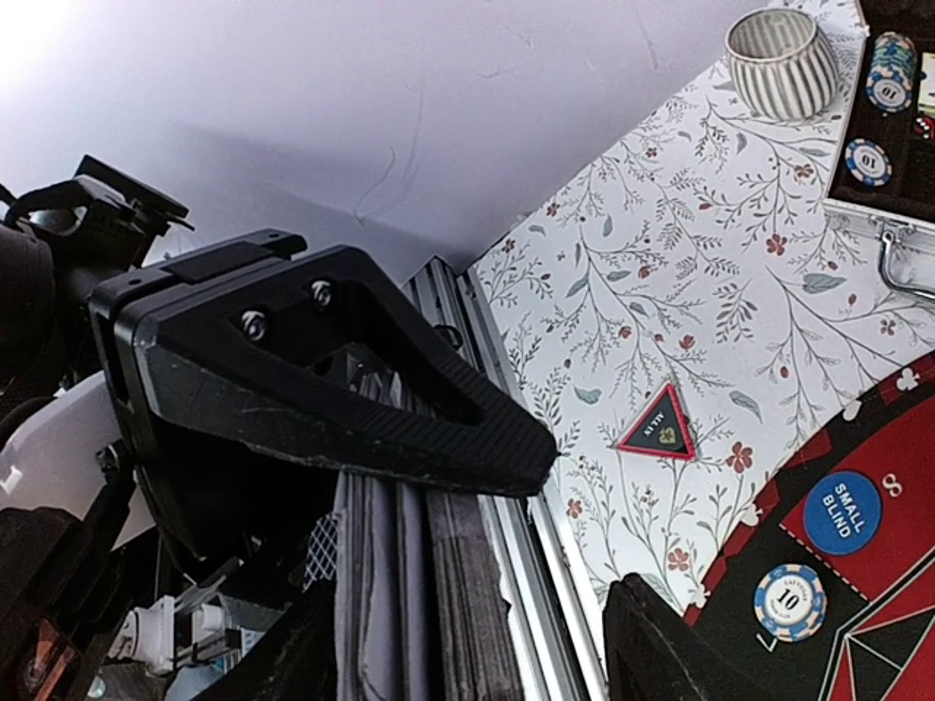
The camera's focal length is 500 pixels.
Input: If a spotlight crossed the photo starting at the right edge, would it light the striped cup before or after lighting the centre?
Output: before
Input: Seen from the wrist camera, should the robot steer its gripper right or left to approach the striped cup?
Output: right
